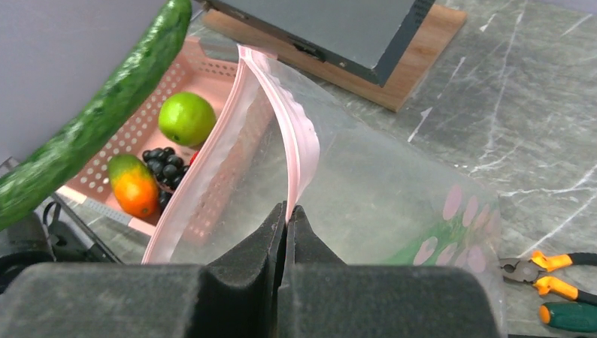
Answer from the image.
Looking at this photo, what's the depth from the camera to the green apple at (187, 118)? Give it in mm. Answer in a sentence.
The z-distance from the camera to the green apple at (187, 118) is 453 mm.
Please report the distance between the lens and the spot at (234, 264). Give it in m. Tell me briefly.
The depth of the spot at (234, 264) is 0.080 m.
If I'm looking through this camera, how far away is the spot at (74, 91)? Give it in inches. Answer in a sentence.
Measured from the camera, the spot at (74, 91) is 24.1 in away.
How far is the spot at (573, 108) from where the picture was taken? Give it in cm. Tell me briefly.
The depth of the spot at (573, 108) is 42.7 cm.
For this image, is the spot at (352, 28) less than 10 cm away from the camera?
no
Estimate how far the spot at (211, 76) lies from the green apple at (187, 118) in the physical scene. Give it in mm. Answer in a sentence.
The 3D distance between the green apple at (187, 118) and the spot at (211, 76) comes to 135 mm.
